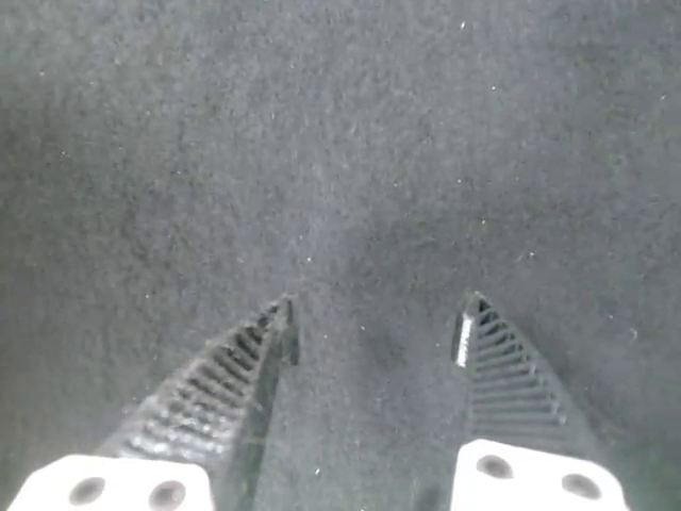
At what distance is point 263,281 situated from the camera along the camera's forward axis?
0.493ft

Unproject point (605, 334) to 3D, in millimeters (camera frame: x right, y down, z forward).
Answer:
(80, 26, 144)

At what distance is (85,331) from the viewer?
6.09 inches

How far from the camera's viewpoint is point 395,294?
0.148 metres

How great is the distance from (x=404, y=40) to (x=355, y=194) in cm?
4.8

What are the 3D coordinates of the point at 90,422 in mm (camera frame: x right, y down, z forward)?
(-78, 55, 155)

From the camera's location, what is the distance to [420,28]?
0.481 feet

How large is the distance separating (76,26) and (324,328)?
4.87 inches

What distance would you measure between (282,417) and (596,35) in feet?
0.488

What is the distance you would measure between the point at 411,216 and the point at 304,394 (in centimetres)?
6.4

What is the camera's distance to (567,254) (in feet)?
0.473

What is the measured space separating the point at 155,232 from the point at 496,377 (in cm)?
10.9

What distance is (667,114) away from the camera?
14.2 cm

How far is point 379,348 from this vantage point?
14.8cm

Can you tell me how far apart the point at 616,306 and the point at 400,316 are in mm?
63

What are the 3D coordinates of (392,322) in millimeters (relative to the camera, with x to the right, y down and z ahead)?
(18, 23, 148)

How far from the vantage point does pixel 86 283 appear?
154 millimetres

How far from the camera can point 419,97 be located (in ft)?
0.481
